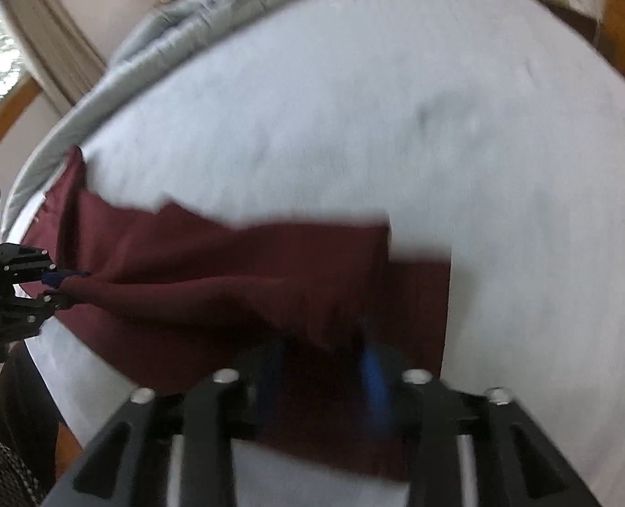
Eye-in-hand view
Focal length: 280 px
Operator: For this image, determine the depth of point column 423, row 235.
Robot: about 191 mm
Operator: Where along the depth axis is point column 207, row 109, counting from the camera?
Robot: about 426 mm
Operator: How far from the camera would you say point column 294, row 182 is?
Robot: about 258 mm
Operator: Please determine how far apart point column 423, row 235 and point column 207, row 109 are.
Robot: about 429 mm
Operator: i need the depth for point column 455, row 272
Robot: about 172 mm
Operator: Figure out the depth difference between point column 417, row 148 and the closer point column 487, row 357
Robot: about 93 mm
